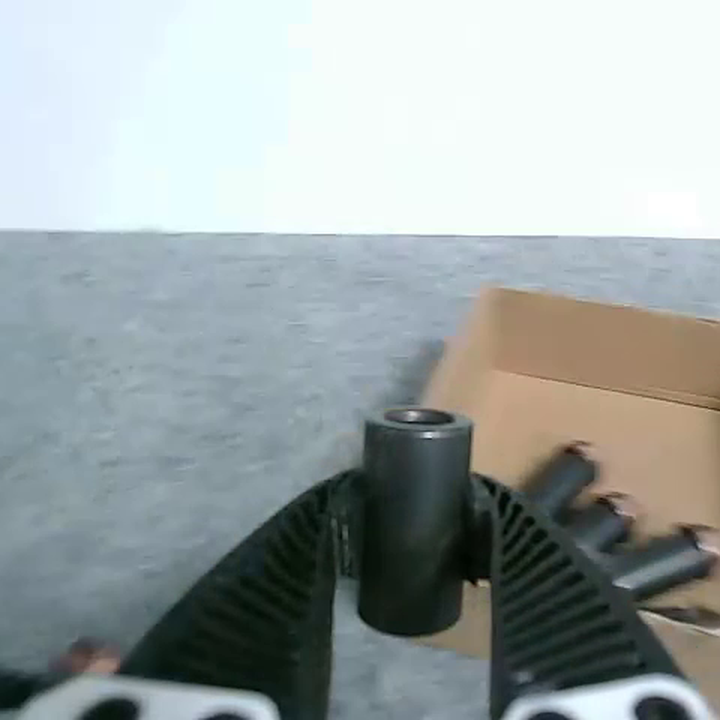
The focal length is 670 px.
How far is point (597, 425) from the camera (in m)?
0.31
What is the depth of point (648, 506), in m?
0.27
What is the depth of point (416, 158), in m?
0.44
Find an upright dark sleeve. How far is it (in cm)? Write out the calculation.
Position in the image: (416, 524)
Edge pixels: (363, 520), (468, 523)
Apparent size = sqrt((468 - 363)^2 + (523 - 520)^2) = 105 px
Real size: about 1.9 cm
Distance = focal length * real size / apparent size = 670 * 1.9 / 105 = 12.1 cm
